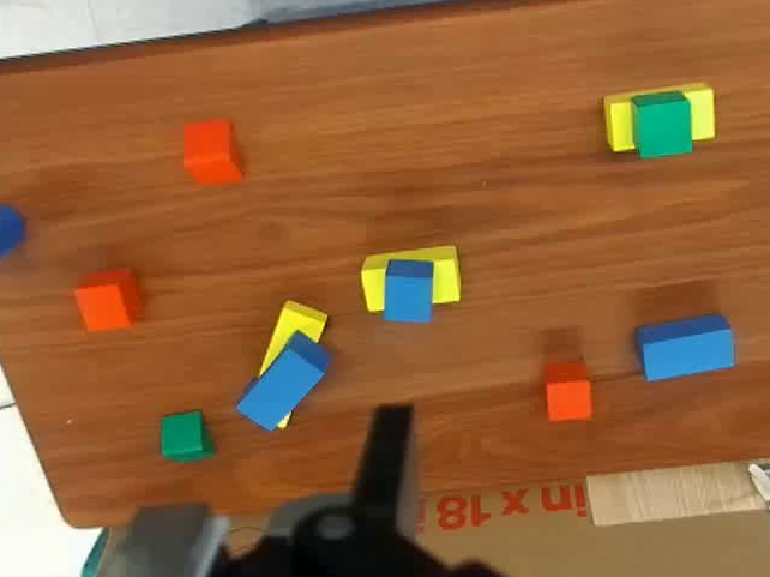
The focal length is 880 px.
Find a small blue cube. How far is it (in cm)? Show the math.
Position in the image: (410, 272)
Edges: (406, 322), (410, 260)
Apparent size = sqrt((410 - 406)^2 + (322 - 260)^2) = 62 px
Real size: about 3.8 cm
Depth = focal length * real size / apparent size = 880 * 3.8 / 62 = 53.9 cm
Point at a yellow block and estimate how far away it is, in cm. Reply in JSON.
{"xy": [698, 92], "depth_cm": 49.5}
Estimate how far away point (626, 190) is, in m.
0.561
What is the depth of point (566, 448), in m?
0.646
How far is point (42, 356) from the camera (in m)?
0.611
